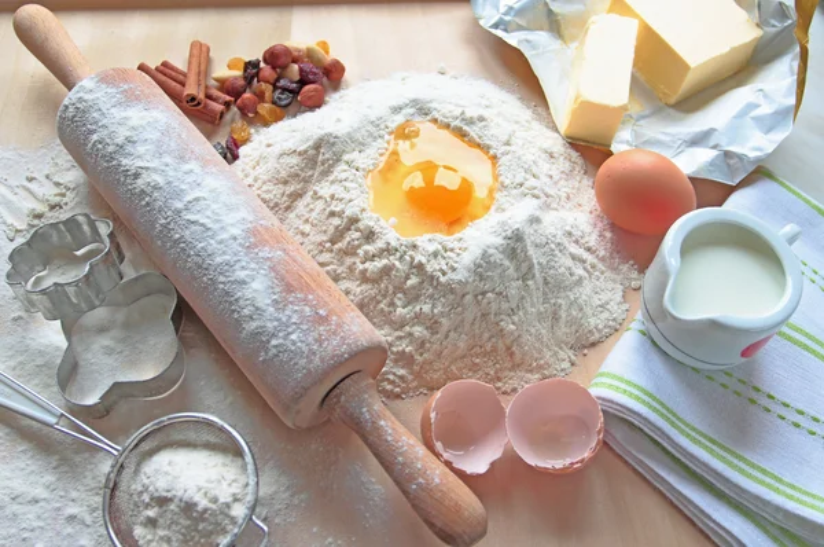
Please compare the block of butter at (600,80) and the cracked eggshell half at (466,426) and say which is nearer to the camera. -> cracked eggshell half
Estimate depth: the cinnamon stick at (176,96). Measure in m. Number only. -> 0.692
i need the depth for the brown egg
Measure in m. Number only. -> 0.614
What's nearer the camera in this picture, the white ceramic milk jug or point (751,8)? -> white ceramic milk jug
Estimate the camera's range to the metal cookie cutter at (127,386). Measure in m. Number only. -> 0.567
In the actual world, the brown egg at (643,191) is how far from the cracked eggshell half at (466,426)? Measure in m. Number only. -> 0.161
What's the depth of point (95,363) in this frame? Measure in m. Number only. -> 0.584
